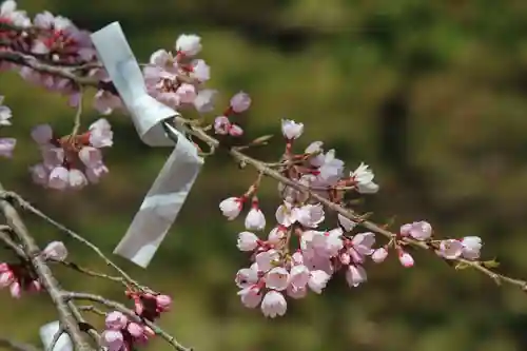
### How far away does the white paper streamer @ [153, 136] sit from the point where this was shot?
about 83.8cm

### From the camera, how far is the pink blossom @ [330, 170]?
about 79.7cm

